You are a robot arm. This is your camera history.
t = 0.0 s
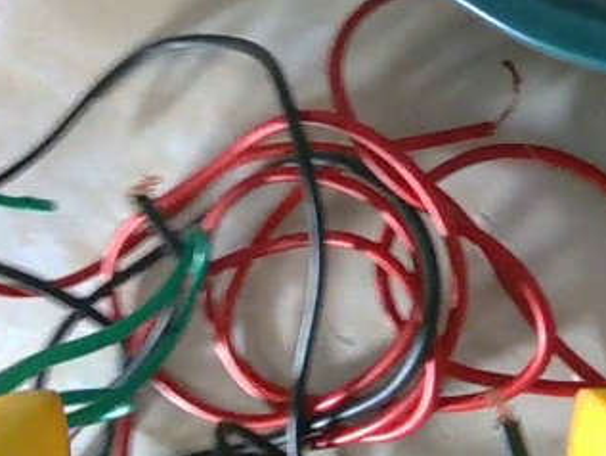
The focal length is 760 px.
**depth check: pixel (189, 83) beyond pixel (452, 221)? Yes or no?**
Yes.

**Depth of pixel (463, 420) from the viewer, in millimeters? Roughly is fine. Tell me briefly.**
The scene depth at pixel (463, 420) is 166 millimetres.

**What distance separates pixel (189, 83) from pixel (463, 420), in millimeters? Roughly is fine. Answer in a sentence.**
Pixel (463, 420) lies at a distance from pixel (189, 83) of about 102 millimetres.

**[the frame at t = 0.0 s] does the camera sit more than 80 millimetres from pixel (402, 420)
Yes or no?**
Yes.

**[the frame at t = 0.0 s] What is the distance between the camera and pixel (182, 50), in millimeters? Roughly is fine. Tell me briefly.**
Pixel (182, 50) has a depth from the camera of 189 millimetres.

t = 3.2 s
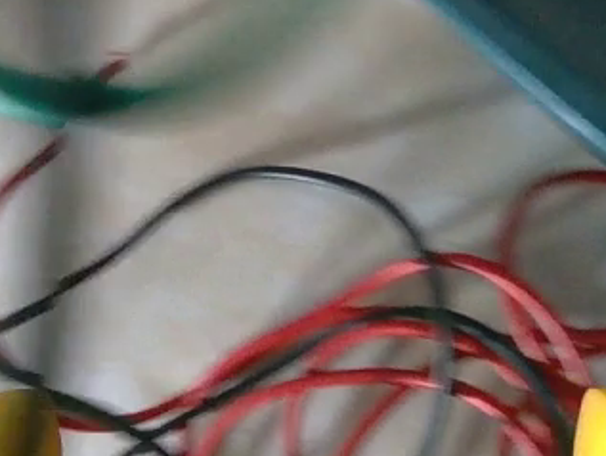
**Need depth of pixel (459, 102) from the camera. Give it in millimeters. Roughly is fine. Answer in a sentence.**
As far as I can tell, pixel (459, 102) is 178 millimetres from the camera.

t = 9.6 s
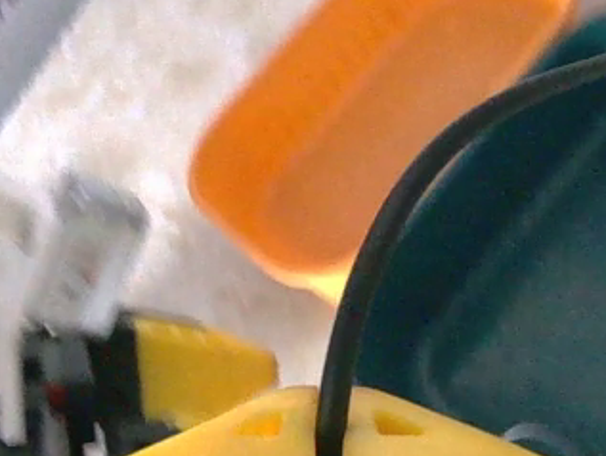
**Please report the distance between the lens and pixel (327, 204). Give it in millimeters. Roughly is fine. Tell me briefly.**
The scene depth at pixel (327, 204) is 480 millimetres.

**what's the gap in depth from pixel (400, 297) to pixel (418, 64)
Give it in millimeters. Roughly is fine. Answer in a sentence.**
The additional distance from the camera to pixel (418, 64), beyond pixel (400, 297), is 117 millimetres.

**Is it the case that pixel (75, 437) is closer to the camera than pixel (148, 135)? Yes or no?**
Yes.

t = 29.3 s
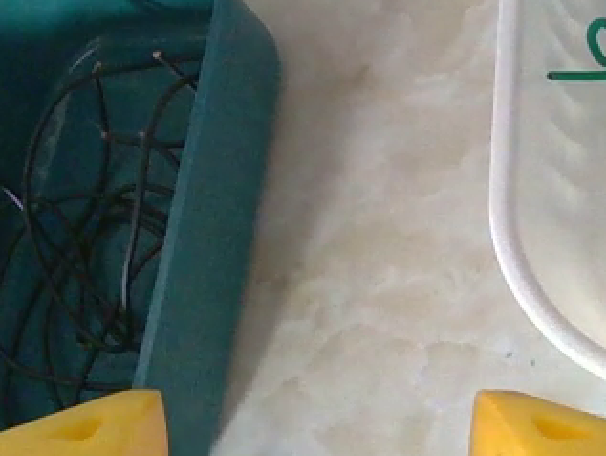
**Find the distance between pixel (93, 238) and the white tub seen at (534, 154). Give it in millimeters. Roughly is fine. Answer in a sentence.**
In the real scene, pixel (93, 238) and the white tub seen at (534, 154) are separated by 215 millimetres, point to point.

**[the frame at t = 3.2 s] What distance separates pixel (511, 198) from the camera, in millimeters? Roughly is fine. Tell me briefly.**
Pixel (511, 198) appears at a camera distance of 171 millimetres.

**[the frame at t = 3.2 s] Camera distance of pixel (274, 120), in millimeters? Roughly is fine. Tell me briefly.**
Pixel (274, 120) appears at a camera distance of 193 millimetres.

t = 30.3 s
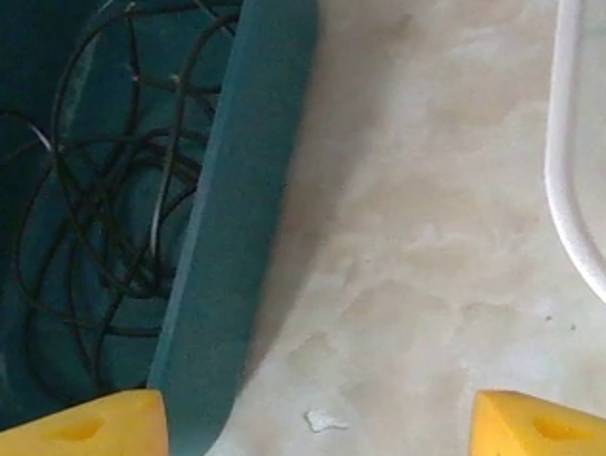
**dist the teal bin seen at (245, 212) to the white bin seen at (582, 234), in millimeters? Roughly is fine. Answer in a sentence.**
distance from the teal bin seen at (245, 212) to the white bin seen at (582, 234) is roughly 122 millimetres

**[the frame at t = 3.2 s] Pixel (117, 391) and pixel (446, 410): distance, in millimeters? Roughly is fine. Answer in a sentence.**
In the real scene, pixel (117, 391) and pixel (446, 410) are separated by 83 millimetres, point to point.

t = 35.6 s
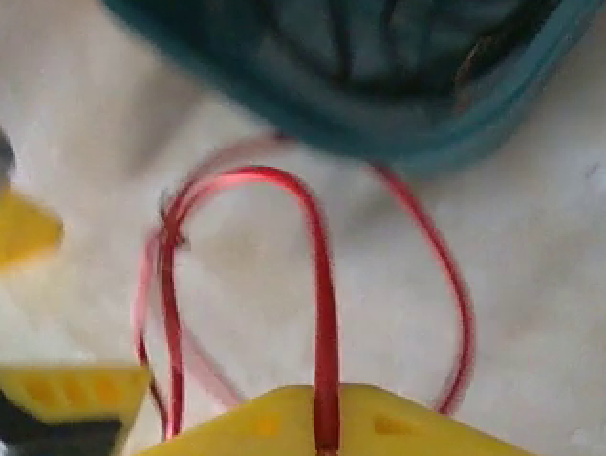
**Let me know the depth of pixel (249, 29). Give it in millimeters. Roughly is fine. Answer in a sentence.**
From the viewpoint of this photo, pixel (249, 29) is 286 millimetres away.

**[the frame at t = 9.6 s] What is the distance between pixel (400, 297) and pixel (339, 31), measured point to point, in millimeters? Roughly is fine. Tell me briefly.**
Straight-line distance, pixel (400, 297) to pixel (339, 31): 206 millimetres.

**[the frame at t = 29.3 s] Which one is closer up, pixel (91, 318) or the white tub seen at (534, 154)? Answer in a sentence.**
Of pixel (91, 318) and the white tub seen at (534, 154), the shallower in depth is the white tub seen at (534, 154).

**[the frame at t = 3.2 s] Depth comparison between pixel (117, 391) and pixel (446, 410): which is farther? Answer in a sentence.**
Looking at pixel (117, 391) and pixel (446, 410), the one further back is pixel (117, 391).

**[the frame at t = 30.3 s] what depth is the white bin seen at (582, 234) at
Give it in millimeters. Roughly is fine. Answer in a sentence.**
The camera is separated from the white bin seen at (582, 234) by 183 millimetres.

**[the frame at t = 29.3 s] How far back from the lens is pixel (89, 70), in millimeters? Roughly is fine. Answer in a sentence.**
The estimated depth of pixel (89, 70) from the camera is 383 millimetres.

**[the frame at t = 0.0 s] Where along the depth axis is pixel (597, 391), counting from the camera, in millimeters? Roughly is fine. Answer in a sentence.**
Relative to the camera, pixel (597, 391) sits at a depth of 90 millimetres.

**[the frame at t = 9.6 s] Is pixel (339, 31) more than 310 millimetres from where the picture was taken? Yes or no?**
Yes.

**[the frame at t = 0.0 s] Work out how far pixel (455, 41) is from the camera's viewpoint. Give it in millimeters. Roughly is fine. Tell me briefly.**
Pixel (455, 41) appears at a camera distance of 162 millimetres.

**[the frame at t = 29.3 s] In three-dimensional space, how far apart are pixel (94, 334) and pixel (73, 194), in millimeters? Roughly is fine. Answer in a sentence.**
The segment joining pixel (94, 334) and pixel (73, 194) has a length of 68 millimetres.

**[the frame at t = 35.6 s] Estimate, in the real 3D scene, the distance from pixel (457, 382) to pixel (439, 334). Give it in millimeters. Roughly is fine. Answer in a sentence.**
In the real scene, pixel (457, 382) and pixel (439, 334) are separated by 16 millimetres, point to point.

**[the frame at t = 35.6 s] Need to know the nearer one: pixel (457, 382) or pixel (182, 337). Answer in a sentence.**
Of pixel (457, 382) and pixel (182, 337), the one in front from the camera's view is pixel (457, 382).

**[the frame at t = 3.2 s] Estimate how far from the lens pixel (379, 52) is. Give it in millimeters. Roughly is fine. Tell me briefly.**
From the lens, pixel (379, 52) is about 187 millimetres away.

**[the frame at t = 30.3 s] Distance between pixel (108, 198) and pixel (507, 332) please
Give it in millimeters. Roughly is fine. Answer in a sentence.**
A straight line from pixel (108, 198) to pixel (507, 332) would be 187 millimetres long.

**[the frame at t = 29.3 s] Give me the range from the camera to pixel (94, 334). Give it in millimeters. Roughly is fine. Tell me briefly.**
Looking through the camera, pixel (94, 334) is about 335 millimetres away.

